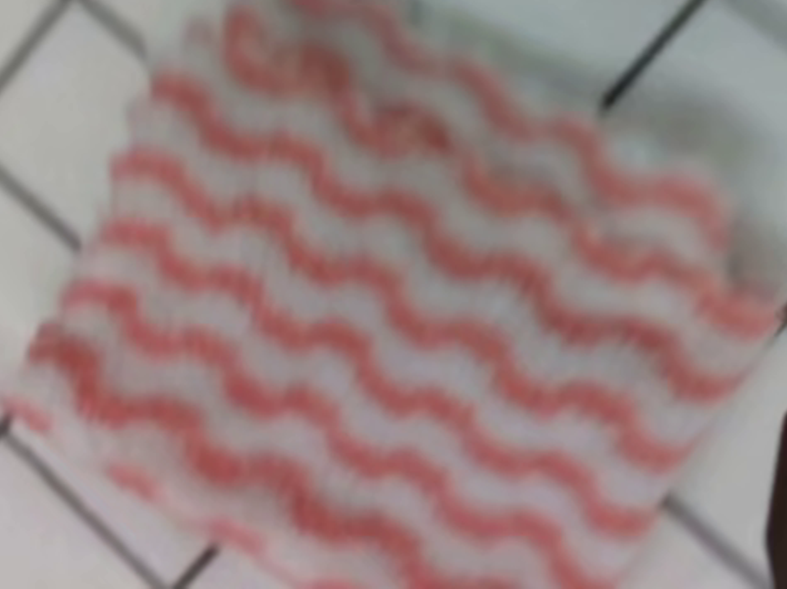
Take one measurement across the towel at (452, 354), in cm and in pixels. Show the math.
Actual span ≈ 13.8 cm
Opposite edges: (119, 154), (670, 485)
Apparent span = sqrt((670 - 119)^2 + (485 - 154)^2) = 643 px
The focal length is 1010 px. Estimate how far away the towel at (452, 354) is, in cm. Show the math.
Distance from the camera = focal length * actual span / apparent span = 1010 * 13.8 / 643 = 21.7 cm
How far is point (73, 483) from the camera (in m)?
0.229
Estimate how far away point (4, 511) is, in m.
0.229
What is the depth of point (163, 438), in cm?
22.5
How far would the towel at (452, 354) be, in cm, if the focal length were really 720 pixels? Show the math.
Distance from the camera = focal length * actual span / apparent span = 720 * 13.8 / 643 = 15.5 cm
